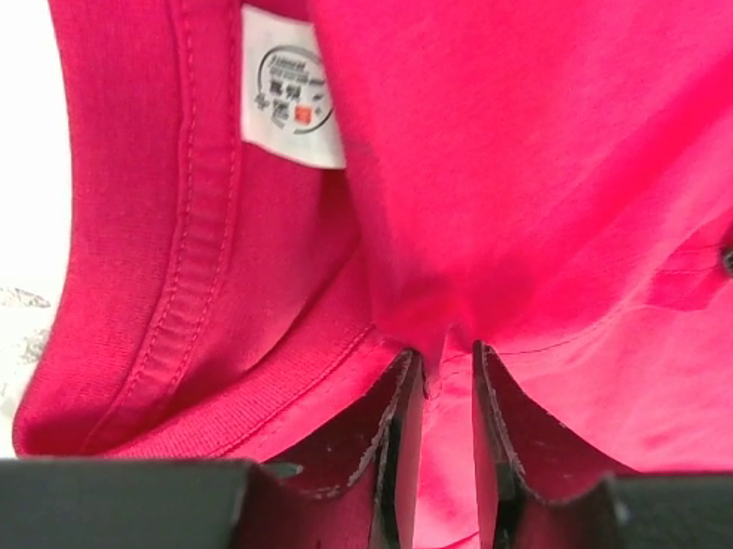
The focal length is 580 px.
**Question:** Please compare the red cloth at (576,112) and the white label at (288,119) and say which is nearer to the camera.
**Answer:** The white label, by the look of it.

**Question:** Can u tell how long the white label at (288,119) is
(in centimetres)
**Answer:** Probably 2.6 cm.

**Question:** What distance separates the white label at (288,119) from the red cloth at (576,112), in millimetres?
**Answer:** Estimated: 66 mm.

